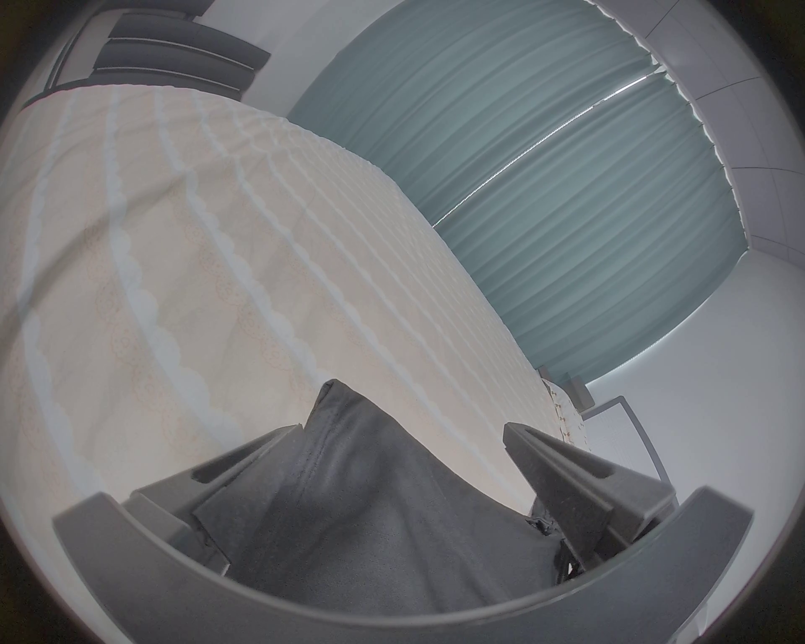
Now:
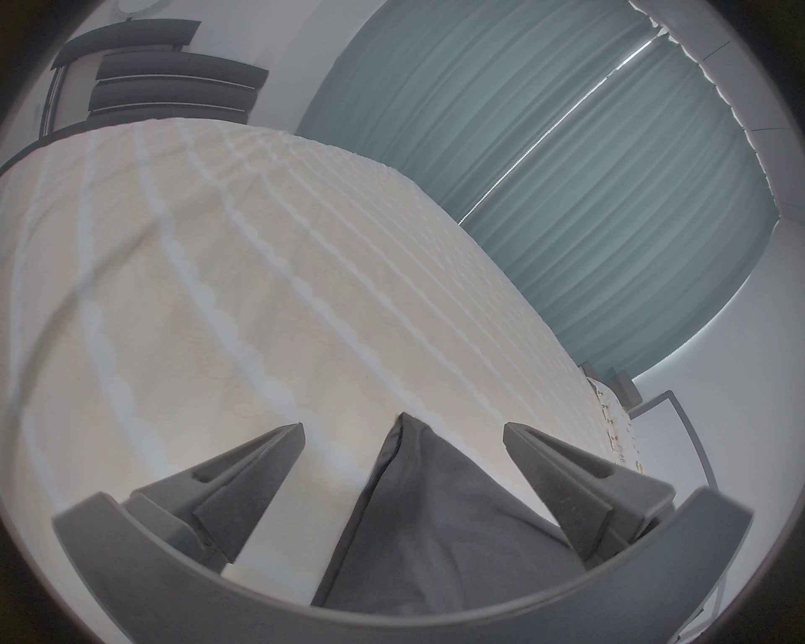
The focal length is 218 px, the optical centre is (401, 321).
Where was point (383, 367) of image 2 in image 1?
[362, 322]
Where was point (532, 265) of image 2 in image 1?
[497, 272]
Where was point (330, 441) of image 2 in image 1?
[320, 367]
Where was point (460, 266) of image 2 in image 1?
[430, 261]
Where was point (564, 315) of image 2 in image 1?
[522, 321]
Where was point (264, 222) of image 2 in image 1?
[270, 195]
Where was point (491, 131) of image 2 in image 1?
[474, 143]
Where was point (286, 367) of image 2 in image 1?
[289, 307]
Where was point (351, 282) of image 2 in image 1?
[339, 256]
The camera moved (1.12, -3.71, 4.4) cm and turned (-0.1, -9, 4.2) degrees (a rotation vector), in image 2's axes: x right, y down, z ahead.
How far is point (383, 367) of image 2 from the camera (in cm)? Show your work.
Match in image 1: (362, 322)
Lens distortion: small
With the camera's turn undone = (362, 322) rotated by (0.1, 9, -4.2) degrees = (397, 323)
Shift in y = 323 - 367 = -44 px
Pixels from centre = 323 - 321 = 2 px
Depth = (focal length * move down - pixels from centre * move ahead) / shift = (218 * (-3.71) - 2 * 4.4) / (-44) = (-808.78 - 8.8) / (-44) = -817.58 / (-44) = 18.6 cm
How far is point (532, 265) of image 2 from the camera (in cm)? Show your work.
Match in image 1: (497, 272)
Lens distortion: too large to triangulate
Depth ≈ 119.6 cm
